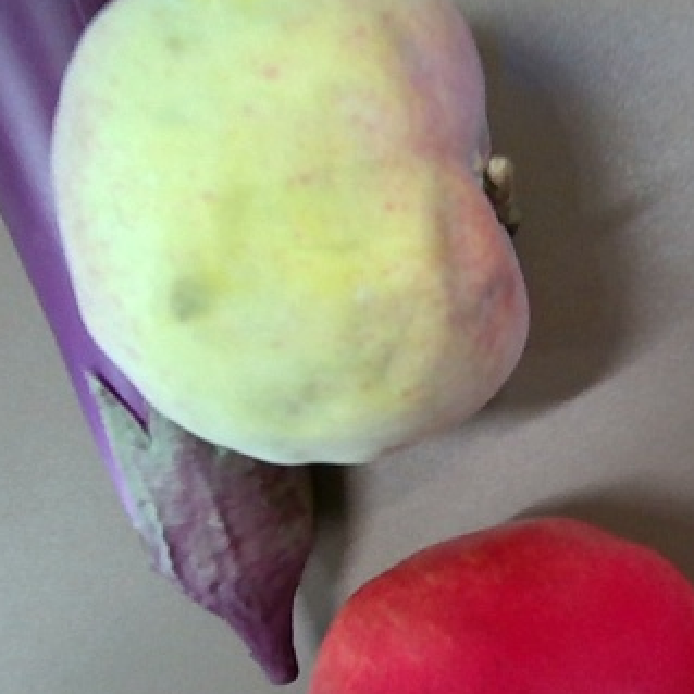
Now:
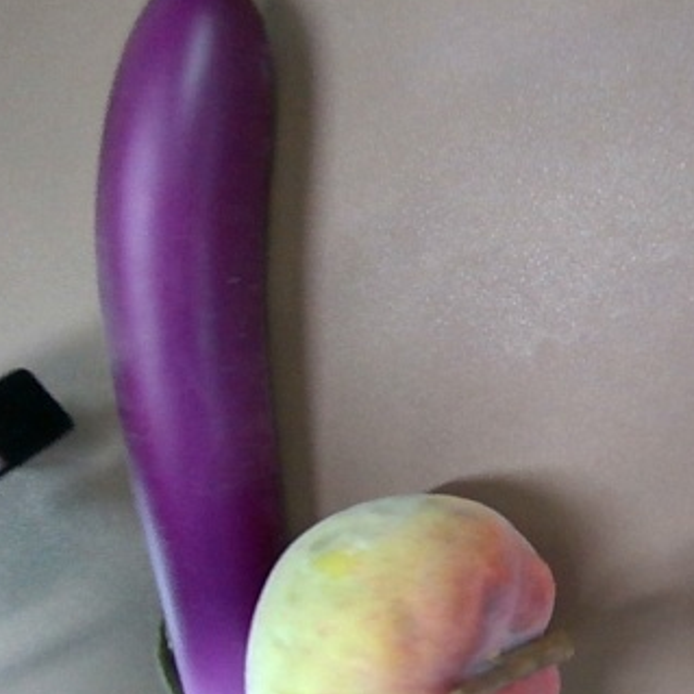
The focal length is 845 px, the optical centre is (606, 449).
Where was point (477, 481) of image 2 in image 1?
hidden
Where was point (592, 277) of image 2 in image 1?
out of view
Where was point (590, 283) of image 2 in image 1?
out of view
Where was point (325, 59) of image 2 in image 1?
out of view
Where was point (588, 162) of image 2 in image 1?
out of view
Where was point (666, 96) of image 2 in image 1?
out of view
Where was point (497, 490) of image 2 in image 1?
hidden
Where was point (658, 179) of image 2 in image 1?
out of view
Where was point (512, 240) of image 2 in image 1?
out of view
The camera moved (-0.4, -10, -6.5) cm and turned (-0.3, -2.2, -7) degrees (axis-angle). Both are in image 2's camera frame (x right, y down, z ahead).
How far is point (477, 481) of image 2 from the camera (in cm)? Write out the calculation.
Same point in image 1: hidden, so can't triangulate
Depth by eye ≈ 23.7 cm
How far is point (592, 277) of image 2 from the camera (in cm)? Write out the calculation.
Same point in image 1: out of view, so can't triangulate
Depth by eye ≈ 21.7 cm
